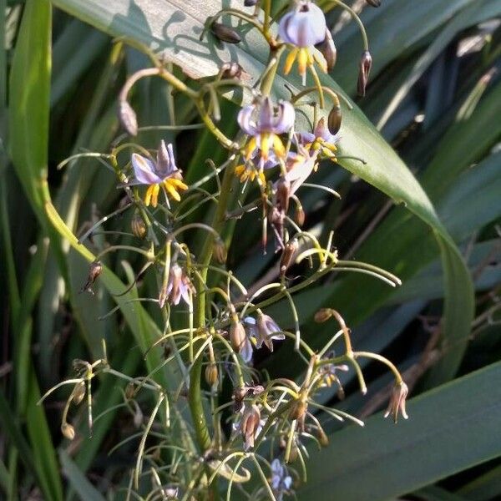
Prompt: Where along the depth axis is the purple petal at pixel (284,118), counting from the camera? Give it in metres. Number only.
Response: 0.261

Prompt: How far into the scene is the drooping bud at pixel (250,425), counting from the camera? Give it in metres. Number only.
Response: 0.307

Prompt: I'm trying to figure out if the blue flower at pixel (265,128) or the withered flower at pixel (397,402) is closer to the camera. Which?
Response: blue flower

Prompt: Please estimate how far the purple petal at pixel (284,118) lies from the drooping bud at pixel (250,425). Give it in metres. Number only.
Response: 0.090

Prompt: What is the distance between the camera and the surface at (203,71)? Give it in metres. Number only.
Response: 0.304

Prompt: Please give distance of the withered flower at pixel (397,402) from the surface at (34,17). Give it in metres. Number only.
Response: 0.164

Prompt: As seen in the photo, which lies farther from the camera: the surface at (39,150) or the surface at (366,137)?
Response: surface at (39,150)

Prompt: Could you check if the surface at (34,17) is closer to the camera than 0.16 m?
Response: No

